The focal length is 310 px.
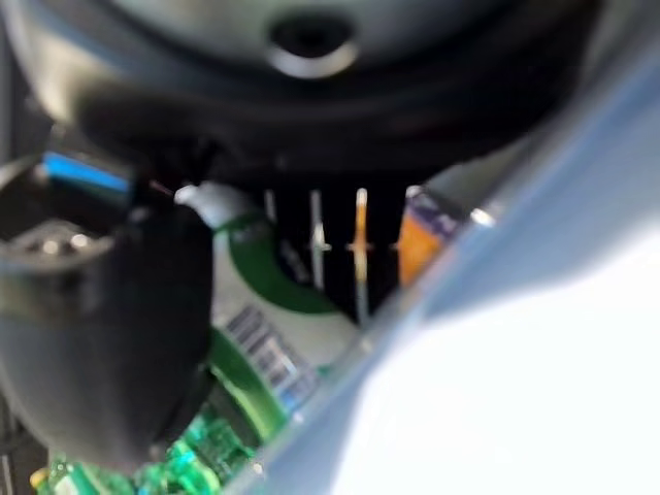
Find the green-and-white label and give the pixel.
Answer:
[257,340]

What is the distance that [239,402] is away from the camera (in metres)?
0.061

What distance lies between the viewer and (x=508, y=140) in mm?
63

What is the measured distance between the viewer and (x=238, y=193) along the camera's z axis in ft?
0.232

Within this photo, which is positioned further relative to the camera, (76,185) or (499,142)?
(499,142)

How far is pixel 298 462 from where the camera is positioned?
0.207ft

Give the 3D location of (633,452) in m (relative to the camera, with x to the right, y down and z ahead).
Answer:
(0.052, 0.033, 0.051)

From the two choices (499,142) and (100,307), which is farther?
(499,142)

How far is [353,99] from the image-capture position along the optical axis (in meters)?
0.055

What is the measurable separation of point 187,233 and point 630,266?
0.240 ft

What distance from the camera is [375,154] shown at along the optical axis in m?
0.064

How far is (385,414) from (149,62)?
7.3cm

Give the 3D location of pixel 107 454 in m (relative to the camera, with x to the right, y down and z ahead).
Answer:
(-0.037, 0.033, 0.052)

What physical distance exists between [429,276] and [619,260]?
0.100 feet

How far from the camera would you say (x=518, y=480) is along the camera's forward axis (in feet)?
0.140

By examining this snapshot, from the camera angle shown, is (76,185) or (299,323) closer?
(76,185)

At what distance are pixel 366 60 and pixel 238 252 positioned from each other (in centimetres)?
4.2

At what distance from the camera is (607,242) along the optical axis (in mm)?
52
